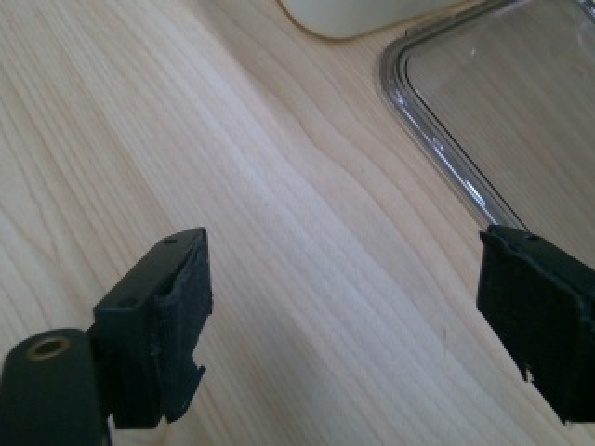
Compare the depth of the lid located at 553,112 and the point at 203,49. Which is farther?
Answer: The lid located at 553,112 is the more distant one.
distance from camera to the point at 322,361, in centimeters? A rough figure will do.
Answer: It's about 15 centimeters away.
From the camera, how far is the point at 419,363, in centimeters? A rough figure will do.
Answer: Roughly 15 centimeters from the viewpoint.
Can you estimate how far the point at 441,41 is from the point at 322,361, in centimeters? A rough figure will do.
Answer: 18 centimeters or so.
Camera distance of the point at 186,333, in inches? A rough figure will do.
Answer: Close to 3 inches.
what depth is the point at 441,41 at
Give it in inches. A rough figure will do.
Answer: Depth: 9 inches.
